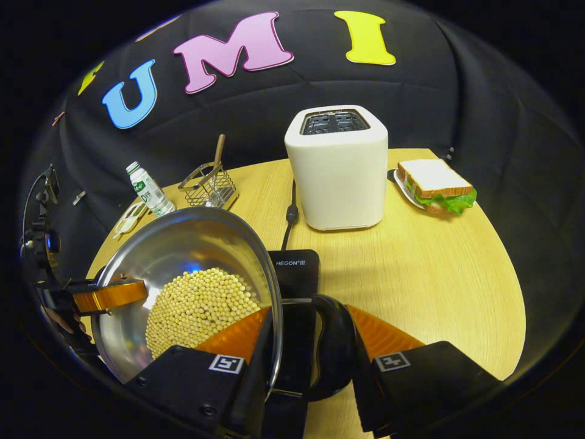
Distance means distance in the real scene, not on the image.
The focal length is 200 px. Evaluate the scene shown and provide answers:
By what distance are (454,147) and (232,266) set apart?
851mm

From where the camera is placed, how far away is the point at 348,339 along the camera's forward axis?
85 millimetres

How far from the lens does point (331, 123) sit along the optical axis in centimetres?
27.3

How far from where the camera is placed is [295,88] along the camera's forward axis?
47.7 cm

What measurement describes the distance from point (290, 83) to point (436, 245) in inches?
24.07

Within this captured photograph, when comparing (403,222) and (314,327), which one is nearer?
(314,327)

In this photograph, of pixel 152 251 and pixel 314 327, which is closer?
pixel 314 327

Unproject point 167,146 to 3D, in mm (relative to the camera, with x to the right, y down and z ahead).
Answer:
(-520, -339, 628)

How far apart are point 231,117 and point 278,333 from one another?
2.269 feet

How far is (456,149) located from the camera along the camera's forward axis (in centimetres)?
50.9

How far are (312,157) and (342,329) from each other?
0.591 ft

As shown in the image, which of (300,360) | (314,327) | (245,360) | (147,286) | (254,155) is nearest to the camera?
(245,360)

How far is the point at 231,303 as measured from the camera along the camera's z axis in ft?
0.610

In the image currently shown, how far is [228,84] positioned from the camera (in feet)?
1.515

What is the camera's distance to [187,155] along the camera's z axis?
2.204 ft

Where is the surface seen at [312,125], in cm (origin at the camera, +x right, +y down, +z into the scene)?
(2.9, -16.8, 27.2)

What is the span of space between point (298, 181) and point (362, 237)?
12.7cm

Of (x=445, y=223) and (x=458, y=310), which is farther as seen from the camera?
(x=445, y=223)

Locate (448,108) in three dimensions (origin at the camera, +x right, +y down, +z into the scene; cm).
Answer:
(55.2, -46.9, 41.9)

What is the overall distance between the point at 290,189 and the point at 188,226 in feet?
0.825

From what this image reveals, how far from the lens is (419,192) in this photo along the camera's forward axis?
24.4cm

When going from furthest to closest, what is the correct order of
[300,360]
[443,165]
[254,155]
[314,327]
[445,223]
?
[254,155]
[443,165]
[445,223]
[314,327]
[300,360]

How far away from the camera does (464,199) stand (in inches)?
8.22
